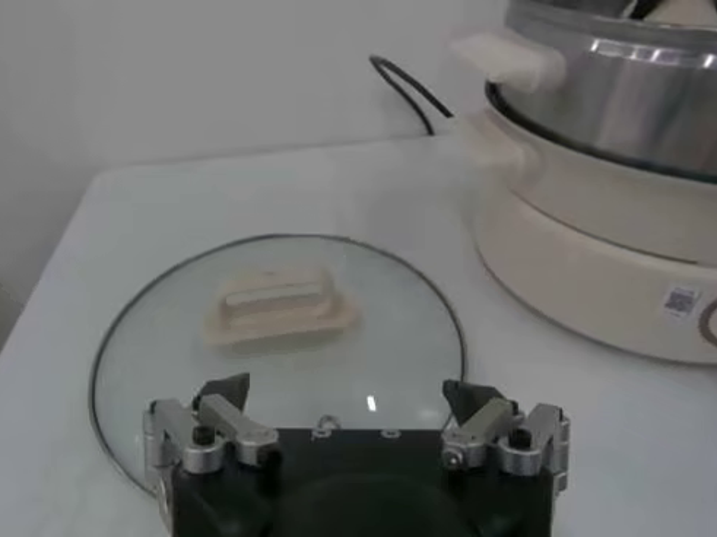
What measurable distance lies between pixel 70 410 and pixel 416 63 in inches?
21.36

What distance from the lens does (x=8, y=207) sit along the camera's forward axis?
1.975ft

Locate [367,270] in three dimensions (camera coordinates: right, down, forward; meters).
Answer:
(0.007, 0.002, 0.443)

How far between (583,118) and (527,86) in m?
0.04

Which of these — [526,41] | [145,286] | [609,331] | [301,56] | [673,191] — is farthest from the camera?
[301,56]

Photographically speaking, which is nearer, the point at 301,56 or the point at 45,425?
the point at 45,425

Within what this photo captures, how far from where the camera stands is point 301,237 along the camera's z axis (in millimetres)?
481

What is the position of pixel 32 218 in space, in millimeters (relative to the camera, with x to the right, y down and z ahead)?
(-443, -69, 618)

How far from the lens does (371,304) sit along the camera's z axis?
16.13 inches

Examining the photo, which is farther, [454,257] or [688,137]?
[454,257]

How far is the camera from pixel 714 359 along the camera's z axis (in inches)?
14.08

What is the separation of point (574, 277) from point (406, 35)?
38.5 centimetres

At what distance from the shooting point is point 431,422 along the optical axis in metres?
0.32

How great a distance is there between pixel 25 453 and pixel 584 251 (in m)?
0.40

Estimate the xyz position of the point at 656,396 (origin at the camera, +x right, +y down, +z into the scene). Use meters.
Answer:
(0.208, 0.089, 0.349)

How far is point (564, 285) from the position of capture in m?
0.37

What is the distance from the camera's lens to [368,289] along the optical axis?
42.3 centimetres

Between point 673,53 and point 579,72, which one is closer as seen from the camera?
point 673,53

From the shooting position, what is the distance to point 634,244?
32.8 centimetres

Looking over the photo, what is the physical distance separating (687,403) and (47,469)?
0.43 meters

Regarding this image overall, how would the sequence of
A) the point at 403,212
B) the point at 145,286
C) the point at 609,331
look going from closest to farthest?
the point at 609,331
the point at 145,286
the point at 403,212

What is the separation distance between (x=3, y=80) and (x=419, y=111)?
51.1cm

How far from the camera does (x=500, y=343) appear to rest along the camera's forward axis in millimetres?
385
